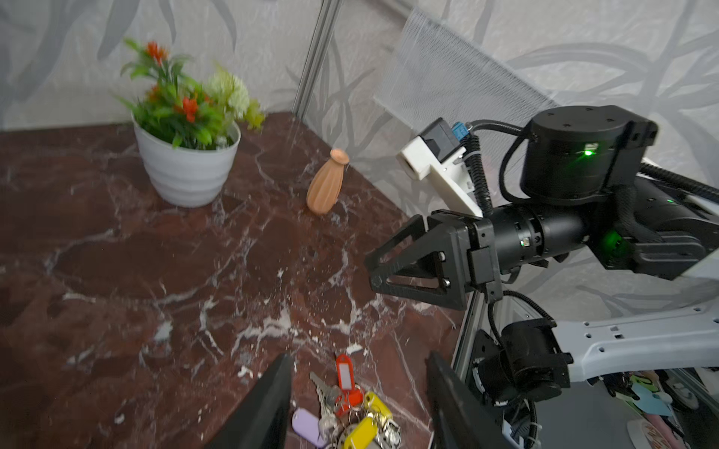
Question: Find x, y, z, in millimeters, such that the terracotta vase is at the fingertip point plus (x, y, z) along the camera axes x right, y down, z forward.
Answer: [-62, -119, 397]

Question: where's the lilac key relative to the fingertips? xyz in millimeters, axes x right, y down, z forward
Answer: [-60, 167, 200]

